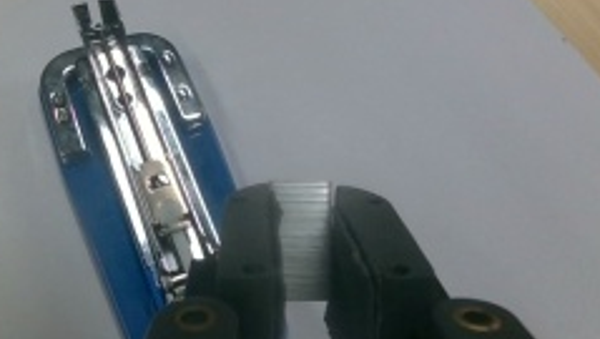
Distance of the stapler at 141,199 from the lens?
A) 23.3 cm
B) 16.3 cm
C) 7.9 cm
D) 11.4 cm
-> B
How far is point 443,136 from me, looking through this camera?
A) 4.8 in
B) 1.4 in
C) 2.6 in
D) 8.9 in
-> D
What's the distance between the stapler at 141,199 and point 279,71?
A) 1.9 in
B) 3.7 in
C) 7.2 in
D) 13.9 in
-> B
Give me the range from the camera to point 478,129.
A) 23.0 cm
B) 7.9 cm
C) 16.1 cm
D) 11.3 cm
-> A
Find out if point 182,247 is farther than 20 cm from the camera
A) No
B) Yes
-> A
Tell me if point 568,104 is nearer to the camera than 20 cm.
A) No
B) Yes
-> A
